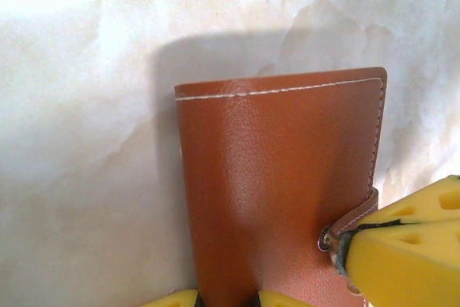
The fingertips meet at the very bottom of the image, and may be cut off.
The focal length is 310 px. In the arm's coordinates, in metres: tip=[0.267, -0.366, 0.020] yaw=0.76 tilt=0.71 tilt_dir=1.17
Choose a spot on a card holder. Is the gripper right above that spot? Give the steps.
Card holder: at (279, 197)
Spot straight below the gripper: (228, 305)
Gap right in the image ~ 0.009 m
Gap up in the image ~ 0.034 m
Image right, in the arm's axes = (cos(yaw), sin(yaw)) = (cos(0.76), sin(0.76)) = (0.725, 0.689)
Image up, in the arm's axes = (-sin(yaw), cos(yaw)) = (-0.689, 0.725)
Move = gap right * image right + gap up * image up = 0.009 * (0.725, 0.689) + 0.034 * (-0.689, 0.725) = (-0.017, 0.031) m
Target = tip + move = (0.267, -0.366) + (-0.017, 0.031) = (0.250, -0.335) m
Length of the move = sqrt((-0.017)**2 + 0.031**2) = 0.035 m
Lined up (within 0.02 m)? 0.035 >= 0.02, so no
